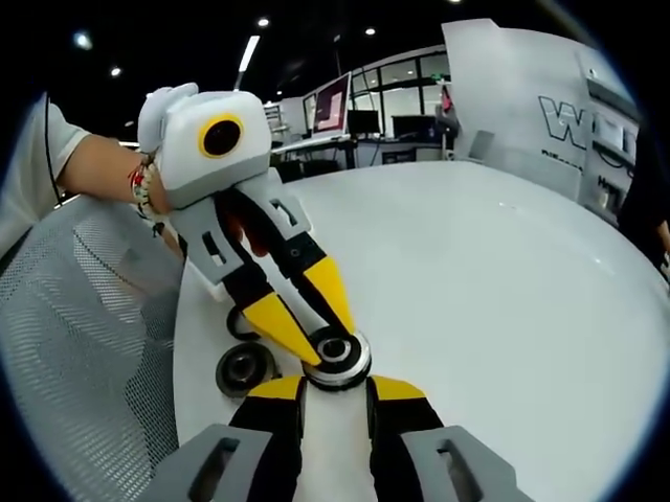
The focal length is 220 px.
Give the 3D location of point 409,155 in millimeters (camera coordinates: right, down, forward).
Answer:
(738, -1153, 1936)

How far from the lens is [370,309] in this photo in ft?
0.567

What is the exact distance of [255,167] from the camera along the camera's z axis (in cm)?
13.4

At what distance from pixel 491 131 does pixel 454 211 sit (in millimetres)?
2062

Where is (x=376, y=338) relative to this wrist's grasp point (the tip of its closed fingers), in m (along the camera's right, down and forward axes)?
(0.024, -0.013, 0.024)

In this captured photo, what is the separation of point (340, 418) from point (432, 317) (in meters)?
0.102

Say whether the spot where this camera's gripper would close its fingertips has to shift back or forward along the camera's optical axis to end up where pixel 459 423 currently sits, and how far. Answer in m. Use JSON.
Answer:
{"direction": "back", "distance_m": 0.037}

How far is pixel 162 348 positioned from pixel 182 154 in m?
0.179

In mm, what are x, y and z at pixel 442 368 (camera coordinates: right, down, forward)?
(68, 64, 121)

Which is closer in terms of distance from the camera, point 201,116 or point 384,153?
point 201,116

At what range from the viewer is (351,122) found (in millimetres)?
2177

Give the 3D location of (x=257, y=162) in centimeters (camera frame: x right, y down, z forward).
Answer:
(-5.3, -7.1, 12.8)

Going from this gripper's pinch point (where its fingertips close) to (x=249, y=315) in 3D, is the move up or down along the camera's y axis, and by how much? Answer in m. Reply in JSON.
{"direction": "up", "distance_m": 0.037}

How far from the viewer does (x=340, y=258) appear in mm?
238

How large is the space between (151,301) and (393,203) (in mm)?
393

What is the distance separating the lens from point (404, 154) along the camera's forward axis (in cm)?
191.4

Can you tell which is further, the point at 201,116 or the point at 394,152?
the point at 394,152

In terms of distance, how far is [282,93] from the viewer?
148.81 inches

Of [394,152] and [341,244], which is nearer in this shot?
[341,244]

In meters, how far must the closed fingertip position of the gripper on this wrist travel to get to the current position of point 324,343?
0.021

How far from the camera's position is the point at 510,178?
0.625 metres

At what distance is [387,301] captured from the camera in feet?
0.583

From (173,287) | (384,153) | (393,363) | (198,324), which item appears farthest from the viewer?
(384,153)

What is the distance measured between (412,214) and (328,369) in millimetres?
279

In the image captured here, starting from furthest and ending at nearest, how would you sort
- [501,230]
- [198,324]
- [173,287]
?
1. [501,230]
2. [173,287]
3. [198,324]

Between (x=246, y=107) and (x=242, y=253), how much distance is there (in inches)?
3.49

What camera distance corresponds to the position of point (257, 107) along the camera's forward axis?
0.321 ft
